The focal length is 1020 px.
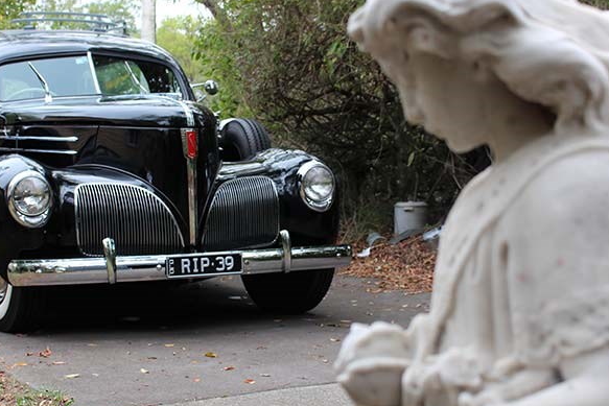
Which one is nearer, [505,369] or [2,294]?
[505,369]

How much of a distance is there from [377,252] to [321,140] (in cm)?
173

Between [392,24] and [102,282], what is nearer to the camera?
[392,24]

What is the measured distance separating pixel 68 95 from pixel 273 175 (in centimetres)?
179

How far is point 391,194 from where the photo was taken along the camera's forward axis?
1137 centimetres

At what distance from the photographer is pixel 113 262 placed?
623 centimetres

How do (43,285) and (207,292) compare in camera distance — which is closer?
(43,285)

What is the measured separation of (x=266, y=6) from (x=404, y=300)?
4.08 metres

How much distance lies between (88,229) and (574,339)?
5.41 meters

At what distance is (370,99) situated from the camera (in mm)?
11073

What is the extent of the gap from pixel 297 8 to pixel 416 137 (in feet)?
5.96

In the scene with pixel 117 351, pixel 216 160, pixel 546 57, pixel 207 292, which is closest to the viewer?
pixel 546 57

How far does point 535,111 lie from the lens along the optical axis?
54.1 inches

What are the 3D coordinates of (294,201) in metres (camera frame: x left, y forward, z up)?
(0.07, 6.88, 0.01)

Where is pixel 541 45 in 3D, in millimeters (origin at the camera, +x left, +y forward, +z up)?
(-291, 1256, 193)

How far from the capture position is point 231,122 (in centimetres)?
848

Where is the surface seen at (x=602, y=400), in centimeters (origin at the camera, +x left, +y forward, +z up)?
(-34, 116, -23)

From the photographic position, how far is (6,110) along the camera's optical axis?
7394 mm

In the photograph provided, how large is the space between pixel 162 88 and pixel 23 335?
8.88 feet

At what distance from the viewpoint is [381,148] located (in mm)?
11256

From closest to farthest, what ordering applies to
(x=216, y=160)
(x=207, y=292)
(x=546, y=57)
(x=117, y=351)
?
(x=546, y=57) → (x=117, y=351) → (x=216, y=160) → (x=207, y=292)

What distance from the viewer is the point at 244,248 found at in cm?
684

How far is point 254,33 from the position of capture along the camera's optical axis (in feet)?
35.6
